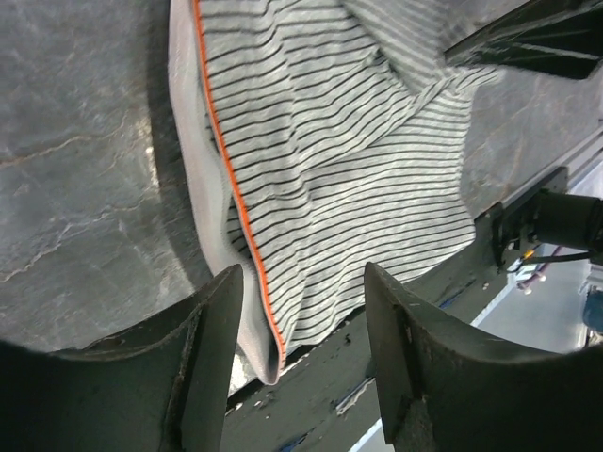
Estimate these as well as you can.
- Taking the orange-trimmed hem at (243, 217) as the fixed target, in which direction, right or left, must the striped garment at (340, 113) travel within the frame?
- left
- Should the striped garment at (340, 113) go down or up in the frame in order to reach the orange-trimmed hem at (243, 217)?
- down
